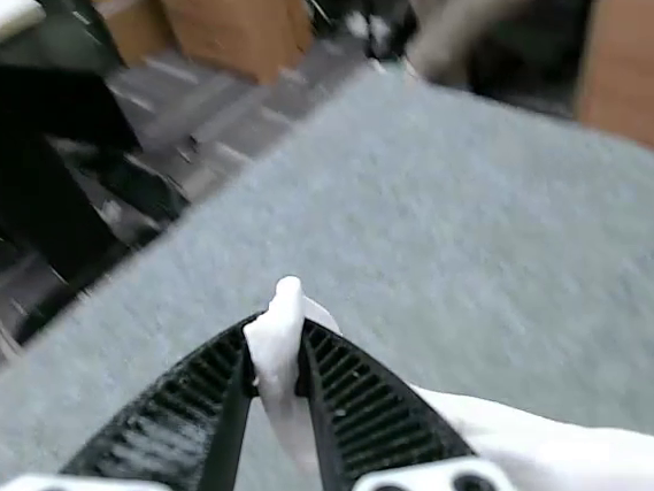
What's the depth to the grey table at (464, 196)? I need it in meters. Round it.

0.50 meters

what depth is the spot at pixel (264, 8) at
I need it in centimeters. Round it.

178 centimeters

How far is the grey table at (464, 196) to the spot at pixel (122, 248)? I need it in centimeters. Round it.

121 centimeters

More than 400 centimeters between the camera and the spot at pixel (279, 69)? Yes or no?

no

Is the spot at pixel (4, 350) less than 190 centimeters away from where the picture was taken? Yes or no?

yes

